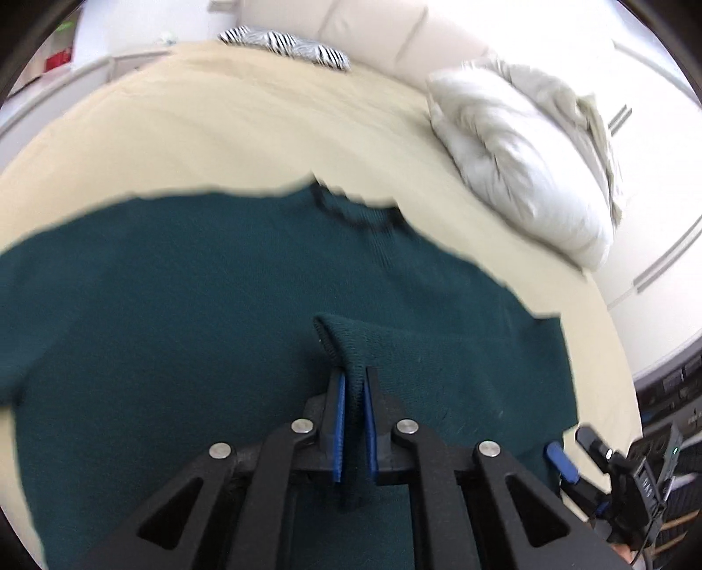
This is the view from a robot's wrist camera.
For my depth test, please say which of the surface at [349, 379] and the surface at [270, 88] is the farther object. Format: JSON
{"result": "surface at [270, 88]"}
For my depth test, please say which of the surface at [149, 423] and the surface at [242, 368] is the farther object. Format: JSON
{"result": "surface at [242, 368]"}
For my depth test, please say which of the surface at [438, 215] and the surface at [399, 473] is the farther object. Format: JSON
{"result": "surface at [438, 215]"}
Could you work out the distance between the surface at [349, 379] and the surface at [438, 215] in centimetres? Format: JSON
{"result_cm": 29.6}
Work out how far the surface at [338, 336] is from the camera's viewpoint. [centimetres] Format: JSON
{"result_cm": 13.3}
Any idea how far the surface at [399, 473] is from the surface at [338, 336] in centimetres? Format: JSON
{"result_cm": 7.8}
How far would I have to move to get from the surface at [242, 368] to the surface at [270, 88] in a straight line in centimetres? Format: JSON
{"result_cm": 53.7}
